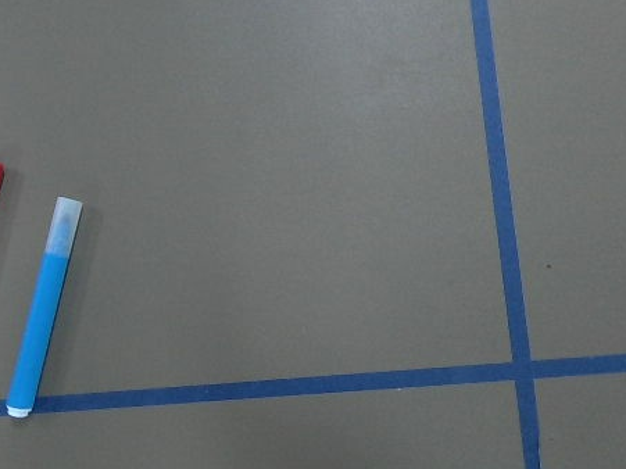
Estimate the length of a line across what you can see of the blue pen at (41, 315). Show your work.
Physical span ≈ 13.2 cm
Opposite edges: (16, 417), (71, 200)
Apparent span = √((71 − 16)² + (417 − 200)²) = 224 px
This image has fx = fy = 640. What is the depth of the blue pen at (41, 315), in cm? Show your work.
Depth = focal length × physical span / apparent span = 640 × 13.2 / 224 = 37.7 cm
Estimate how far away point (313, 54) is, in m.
0.391
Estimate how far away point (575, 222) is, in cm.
36.5
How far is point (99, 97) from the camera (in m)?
0.403
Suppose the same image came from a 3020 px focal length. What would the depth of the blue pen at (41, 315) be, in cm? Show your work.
Depth = focal length × physical span / apparent span = 3020 × 13.2 / 224 = 178.0 cm
